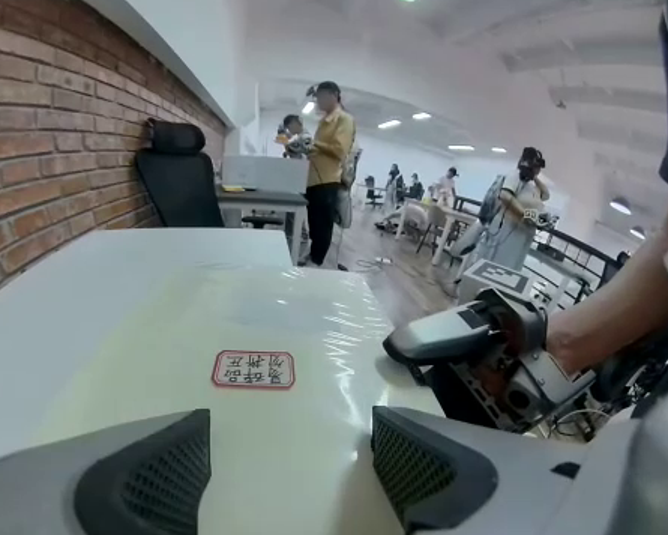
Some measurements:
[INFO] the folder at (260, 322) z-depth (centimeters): 13.3
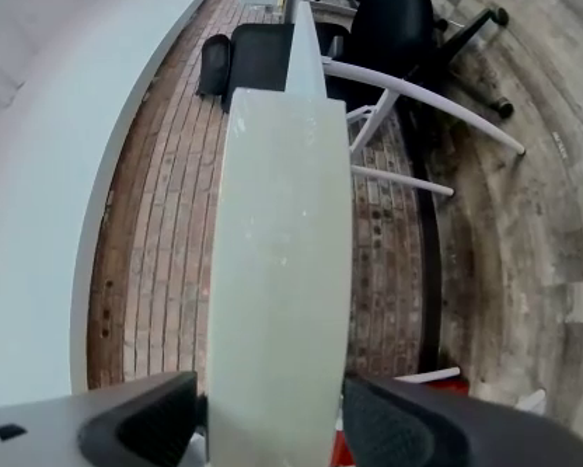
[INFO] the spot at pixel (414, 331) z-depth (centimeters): 72.8
